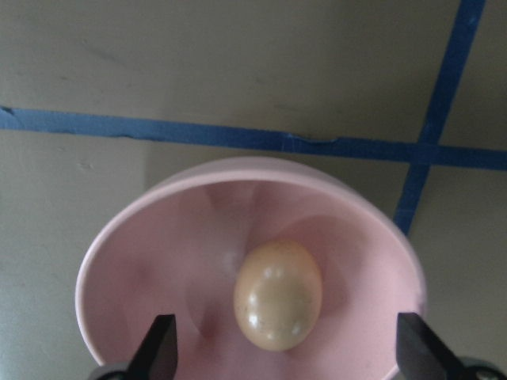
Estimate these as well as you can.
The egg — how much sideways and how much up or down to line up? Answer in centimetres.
0.2 centimeters left and 1.5 centimeters up.
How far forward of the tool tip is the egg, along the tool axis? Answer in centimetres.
0.9 centimeters.
